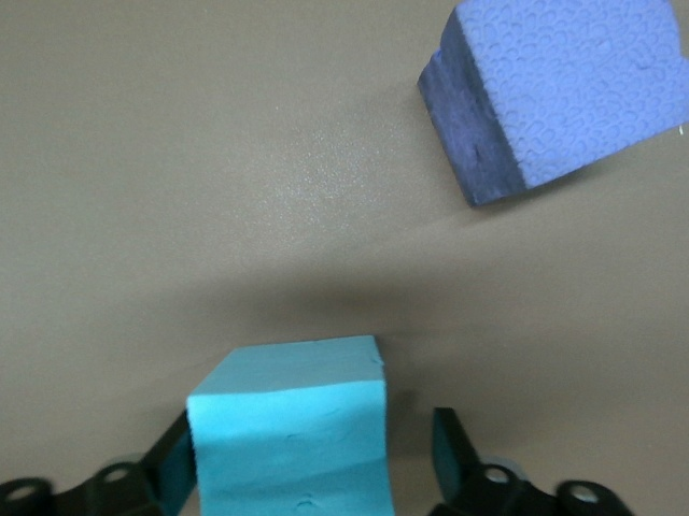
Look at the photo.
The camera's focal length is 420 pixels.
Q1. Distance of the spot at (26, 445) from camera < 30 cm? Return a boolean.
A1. True

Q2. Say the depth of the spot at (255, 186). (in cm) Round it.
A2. 18 cm

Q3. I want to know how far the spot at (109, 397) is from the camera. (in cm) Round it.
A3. 19 cm

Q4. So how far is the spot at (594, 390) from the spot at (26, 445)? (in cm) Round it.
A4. 26 cm

